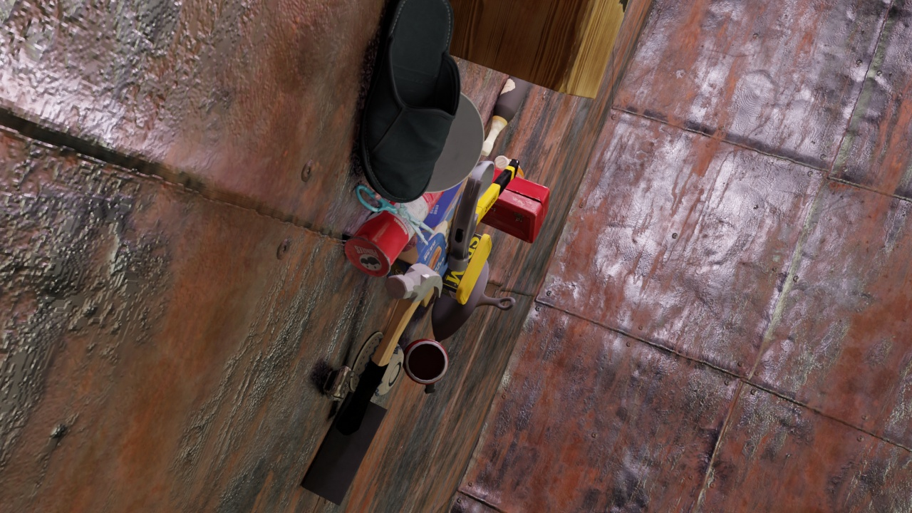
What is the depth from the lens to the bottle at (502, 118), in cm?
131.5
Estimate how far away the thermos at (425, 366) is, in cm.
128.2
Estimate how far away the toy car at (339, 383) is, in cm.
100.6
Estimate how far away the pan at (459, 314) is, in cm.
130.2
